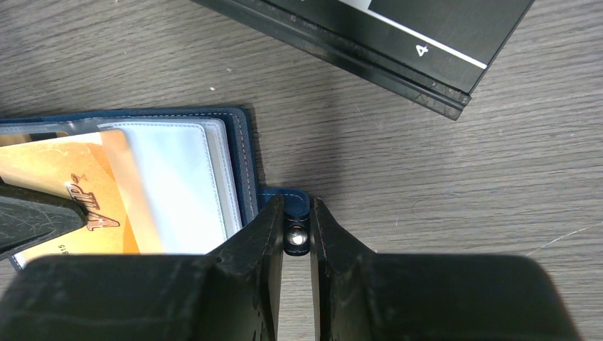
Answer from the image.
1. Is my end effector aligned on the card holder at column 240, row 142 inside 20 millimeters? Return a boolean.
false
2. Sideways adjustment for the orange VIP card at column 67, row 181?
115 millimeters to the left
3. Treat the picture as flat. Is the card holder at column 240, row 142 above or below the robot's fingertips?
above
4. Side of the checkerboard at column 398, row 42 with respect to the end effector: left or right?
right
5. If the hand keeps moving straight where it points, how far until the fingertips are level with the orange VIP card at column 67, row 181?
10 millimeters
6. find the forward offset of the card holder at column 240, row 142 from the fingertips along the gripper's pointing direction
16 millimeters
